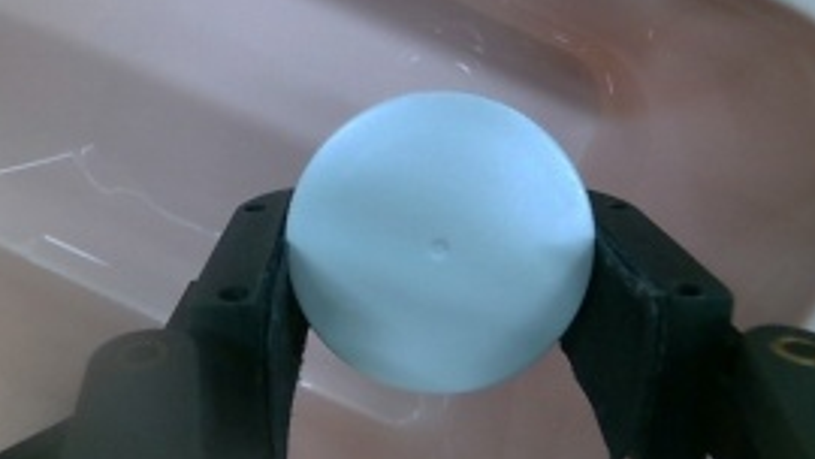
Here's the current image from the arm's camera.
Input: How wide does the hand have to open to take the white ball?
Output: 4.0 centimetres
